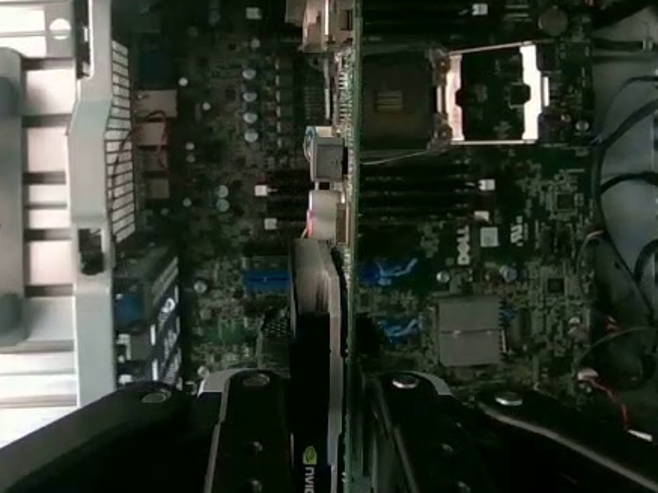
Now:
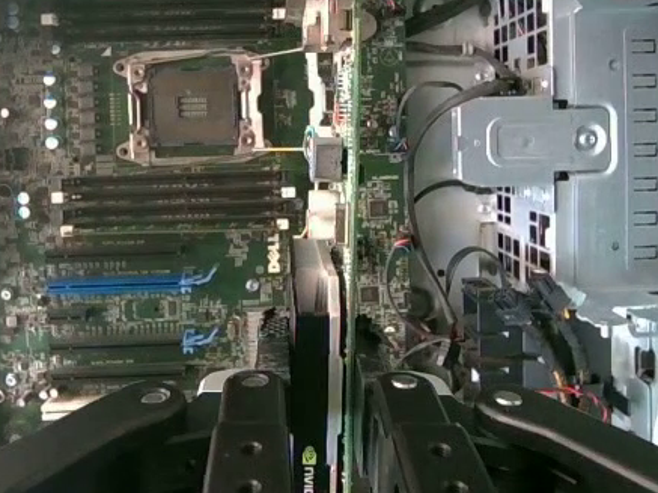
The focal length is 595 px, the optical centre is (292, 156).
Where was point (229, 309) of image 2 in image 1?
[420, 301]
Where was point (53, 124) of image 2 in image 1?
[253, 117]
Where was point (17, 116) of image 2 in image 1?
[213, 110]
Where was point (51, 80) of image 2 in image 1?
[252, 74]
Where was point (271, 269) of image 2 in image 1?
[461, 260]
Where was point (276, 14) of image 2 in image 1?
[477, 10]
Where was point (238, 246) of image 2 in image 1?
[429, 238]
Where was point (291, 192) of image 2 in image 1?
[490, 184]
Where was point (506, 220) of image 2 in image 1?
out of view
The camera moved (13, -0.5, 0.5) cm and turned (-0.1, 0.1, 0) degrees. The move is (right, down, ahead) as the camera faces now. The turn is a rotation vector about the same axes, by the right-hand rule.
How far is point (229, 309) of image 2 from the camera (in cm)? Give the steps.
In image 1: (420, 301)
Lens distortion: small
With the camera's turn undone = (420, 301) rotated by (0.1, -0.1, 0) degrees = (419, 300)
Shift in x = 419 - 229 = 190 px
Pixels from centre = 419 - 292 = 127 px
Depth = (focal length * move right - pixels from centre * move ahead) / shift = (595 * 13 - 127 * 0.5) / 190 = (7735 - 63.5) / 190 = 7671.5 / 190 = 40.4 cm
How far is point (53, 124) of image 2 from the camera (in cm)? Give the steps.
In image 1: (253, 117)
Lens distortion: small
With the camera's turn undone = (253, 117) rotated by (0.1, -0.1, 0) degrees = (252, 116)
Shift in x = 252 - 53 = 199 px
Pixels from centre = 252 - 292 = -40 px
Depth = (focal length * move right - pixels from centre * move ahead) / shift = (595 * 13 - (-40) * 0.5) / 199 = (7735 - (-20)) / 199 = 7755 / 199 = 39.0 cm
